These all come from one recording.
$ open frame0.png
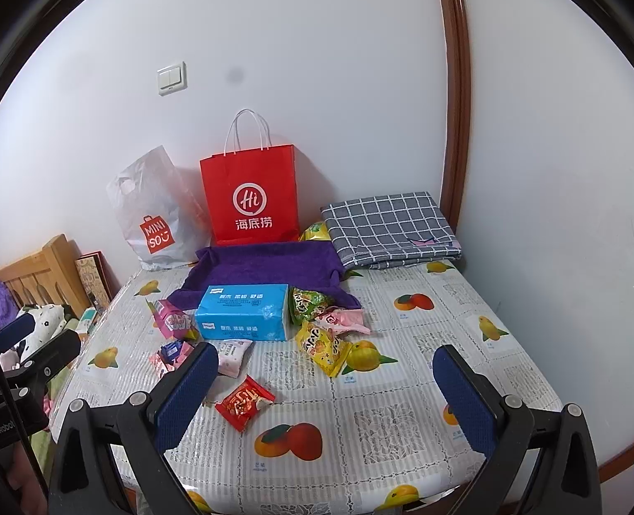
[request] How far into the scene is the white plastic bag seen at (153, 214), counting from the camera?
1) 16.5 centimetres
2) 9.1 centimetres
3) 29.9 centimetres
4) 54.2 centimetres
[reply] 4
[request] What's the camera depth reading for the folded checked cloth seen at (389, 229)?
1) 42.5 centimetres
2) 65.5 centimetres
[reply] 2
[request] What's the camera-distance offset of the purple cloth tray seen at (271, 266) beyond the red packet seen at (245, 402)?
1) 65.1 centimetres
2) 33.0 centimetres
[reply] 2
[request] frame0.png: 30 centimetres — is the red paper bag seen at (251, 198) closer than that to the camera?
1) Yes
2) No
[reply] 2
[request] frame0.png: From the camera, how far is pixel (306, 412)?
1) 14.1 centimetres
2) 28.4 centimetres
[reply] 2
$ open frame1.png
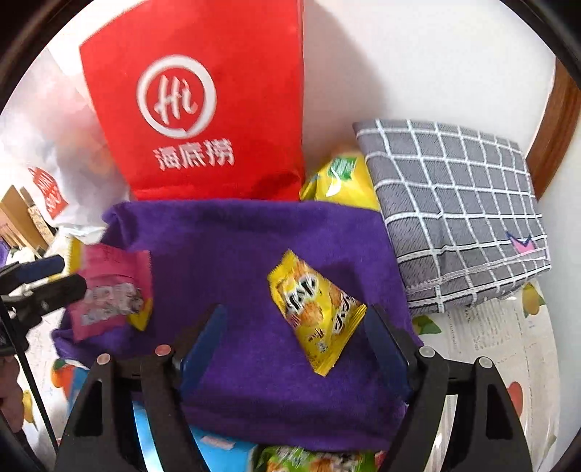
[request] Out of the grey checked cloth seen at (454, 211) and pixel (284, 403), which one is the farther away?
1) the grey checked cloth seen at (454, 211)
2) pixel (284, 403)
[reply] 1
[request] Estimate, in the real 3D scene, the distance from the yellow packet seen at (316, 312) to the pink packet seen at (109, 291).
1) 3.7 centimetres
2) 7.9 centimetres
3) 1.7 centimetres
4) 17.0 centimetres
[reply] 4
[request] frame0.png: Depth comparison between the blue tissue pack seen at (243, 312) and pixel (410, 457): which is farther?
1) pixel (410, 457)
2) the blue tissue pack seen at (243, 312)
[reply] 2
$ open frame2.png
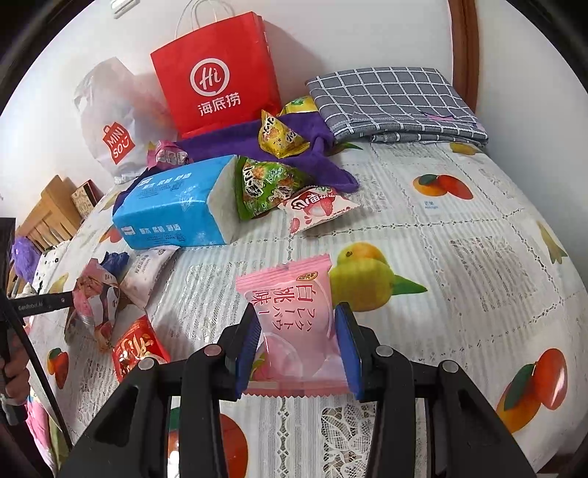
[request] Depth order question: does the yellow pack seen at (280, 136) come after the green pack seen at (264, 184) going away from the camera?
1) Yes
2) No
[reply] 1
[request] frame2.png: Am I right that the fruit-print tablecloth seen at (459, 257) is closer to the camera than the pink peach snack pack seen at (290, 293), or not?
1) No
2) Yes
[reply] 1
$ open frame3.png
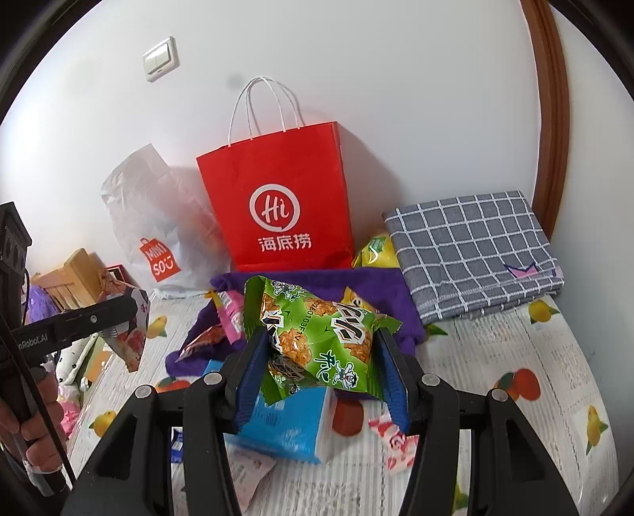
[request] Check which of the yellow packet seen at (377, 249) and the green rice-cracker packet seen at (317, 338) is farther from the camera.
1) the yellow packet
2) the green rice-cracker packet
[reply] 1
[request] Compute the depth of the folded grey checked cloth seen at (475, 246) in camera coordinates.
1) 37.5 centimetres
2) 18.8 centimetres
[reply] 1
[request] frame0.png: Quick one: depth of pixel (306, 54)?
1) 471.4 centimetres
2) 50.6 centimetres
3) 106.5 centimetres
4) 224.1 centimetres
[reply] 2
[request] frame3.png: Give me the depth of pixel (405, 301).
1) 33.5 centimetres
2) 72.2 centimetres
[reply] 1
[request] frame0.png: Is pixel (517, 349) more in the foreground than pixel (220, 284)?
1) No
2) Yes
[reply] 2
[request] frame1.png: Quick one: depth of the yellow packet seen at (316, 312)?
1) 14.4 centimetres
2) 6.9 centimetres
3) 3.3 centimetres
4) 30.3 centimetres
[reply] 1
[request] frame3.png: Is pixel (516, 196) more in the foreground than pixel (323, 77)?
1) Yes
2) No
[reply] 2
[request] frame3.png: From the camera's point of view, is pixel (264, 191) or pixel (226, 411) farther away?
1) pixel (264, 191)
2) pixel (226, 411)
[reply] 1
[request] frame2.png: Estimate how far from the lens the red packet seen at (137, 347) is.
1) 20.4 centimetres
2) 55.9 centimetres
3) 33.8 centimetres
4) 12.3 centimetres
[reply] 4
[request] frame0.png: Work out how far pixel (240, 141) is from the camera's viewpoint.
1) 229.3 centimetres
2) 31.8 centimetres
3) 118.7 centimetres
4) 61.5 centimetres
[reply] 4
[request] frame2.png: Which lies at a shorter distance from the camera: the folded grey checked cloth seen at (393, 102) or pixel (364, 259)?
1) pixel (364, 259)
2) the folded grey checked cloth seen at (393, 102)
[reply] 1
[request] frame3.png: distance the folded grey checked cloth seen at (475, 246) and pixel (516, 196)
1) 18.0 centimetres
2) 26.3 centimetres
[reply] 1
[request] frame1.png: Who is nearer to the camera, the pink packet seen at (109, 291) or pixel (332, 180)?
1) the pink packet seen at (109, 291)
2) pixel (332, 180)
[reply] 1
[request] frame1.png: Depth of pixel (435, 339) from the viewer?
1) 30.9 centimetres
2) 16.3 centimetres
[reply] 2
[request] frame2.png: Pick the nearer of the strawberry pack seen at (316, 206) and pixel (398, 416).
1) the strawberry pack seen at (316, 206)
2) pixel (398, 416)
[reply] 2
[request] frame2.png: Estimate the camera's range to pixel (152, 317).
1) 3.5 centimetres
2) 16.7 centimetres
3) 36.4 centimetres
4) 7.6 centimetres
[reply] 2
